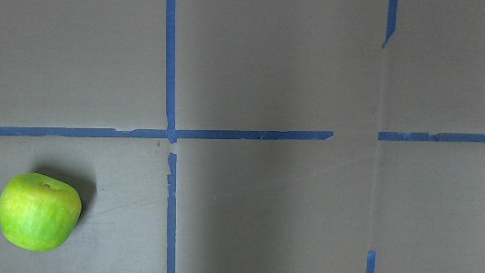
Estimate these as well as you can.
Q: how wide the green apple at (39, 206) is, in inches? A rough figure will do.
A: 3 inches
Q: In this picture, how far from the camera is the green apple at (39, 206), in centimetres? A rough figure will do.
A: 43 centimetres
